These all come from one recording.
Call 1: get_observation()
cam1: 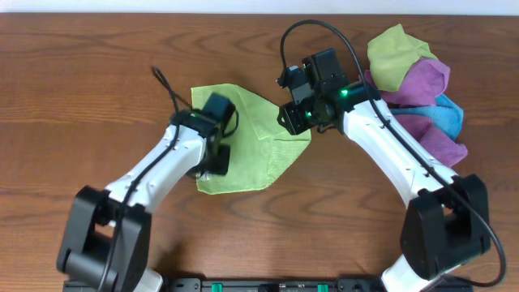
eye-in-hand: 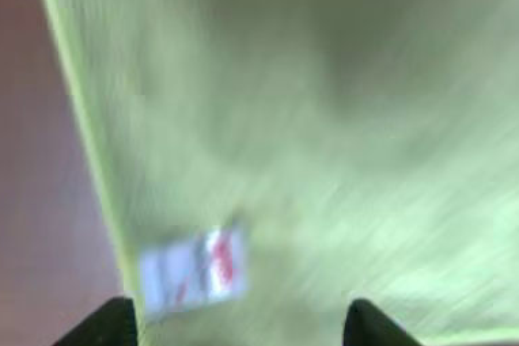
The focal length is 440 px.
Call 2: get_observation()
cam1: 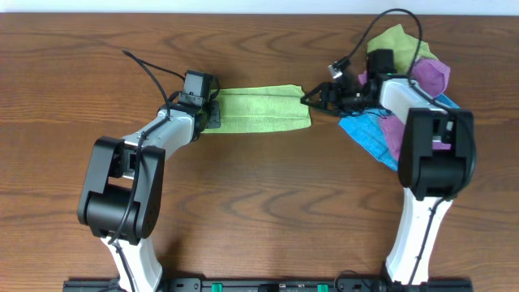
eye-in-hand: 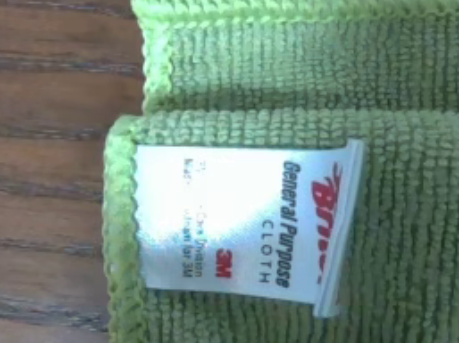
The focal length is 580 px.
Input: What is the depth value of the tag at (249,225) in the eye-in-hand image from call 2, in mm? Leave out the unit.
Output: 85
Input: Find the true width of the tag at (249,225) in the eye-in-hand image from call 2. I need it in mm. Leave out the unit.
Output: 22
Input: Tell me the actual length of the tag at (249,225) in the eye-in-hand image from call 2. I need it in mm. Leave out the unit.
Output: 32
